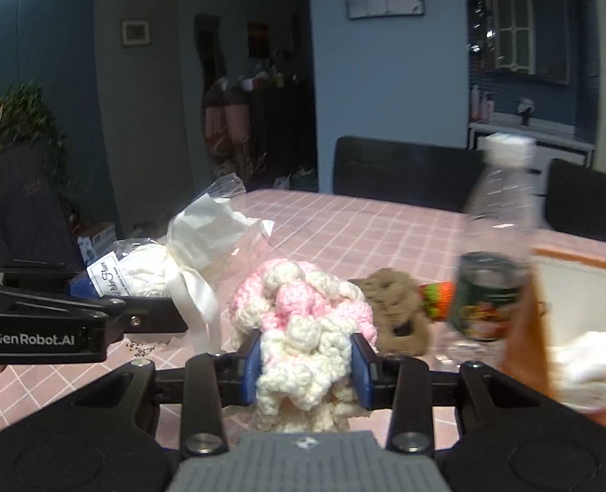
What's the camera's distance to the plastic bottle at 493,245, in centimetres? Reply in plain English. Roughly 23.0 cm.
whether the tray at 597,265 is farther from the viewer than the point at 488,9 No.
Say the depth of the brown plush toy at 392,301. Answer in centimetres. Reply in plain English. Estimated at 35.3 cm.
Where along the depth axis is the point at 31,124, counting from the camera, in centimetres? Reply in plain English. That's 128.6 cm.
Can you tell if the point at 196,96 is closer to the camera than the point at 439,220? No.
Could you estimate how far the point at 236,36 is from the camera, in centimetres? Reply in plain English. Approximately 283.8 cm.
